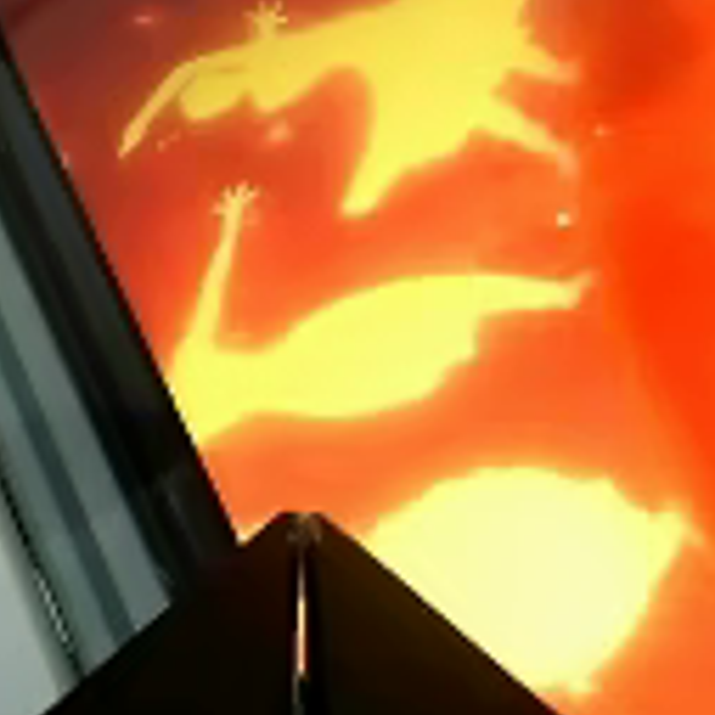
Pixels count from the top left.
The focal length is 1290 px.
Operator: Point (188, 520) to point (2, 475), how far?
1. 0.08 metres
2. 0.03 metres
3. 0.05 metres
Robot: 1
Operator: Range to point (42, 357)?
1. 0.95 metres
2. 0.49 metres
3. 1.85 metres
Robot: 2
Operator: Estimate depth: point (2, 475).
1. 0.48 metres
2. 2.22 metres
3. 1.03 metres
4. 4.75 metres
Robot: 1
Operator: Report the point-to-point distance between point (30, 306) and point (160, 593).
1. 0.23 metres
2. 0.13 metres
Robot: 2
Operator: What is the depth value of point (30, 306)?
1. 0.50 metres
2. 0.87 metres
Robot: 1
